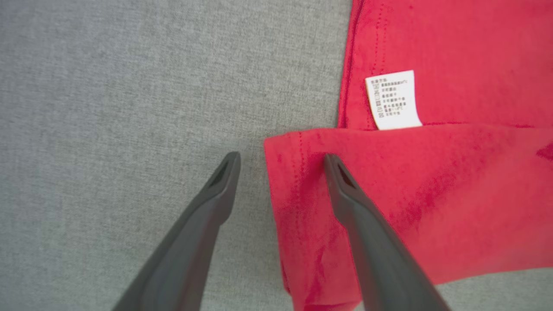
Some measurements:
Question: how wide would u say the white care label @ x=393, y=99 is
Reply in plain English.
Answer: In reality, the white care label @ x=393, y=99 is 0.026 meters wide.

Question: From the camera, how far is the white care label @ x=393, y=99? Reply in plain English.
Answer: Along the camera's viewing axis, the white care label @ x=393, y=99 is 0.113 meters out.

